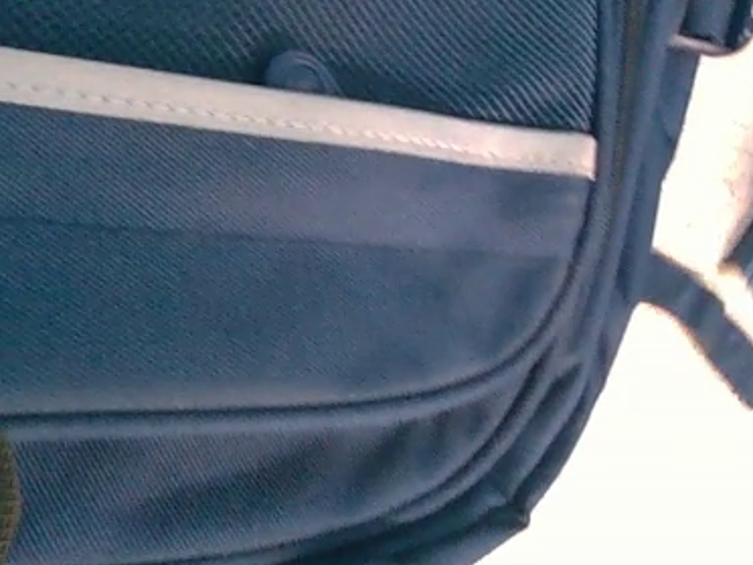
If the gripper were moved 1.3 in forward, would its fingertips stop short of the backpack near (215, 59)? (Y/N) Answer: Y
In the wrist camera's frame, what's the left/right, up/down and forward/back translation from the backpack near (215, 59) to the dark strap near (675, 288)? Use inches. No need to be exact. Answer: right: 5 in, down: 2 in, forward: 6 in
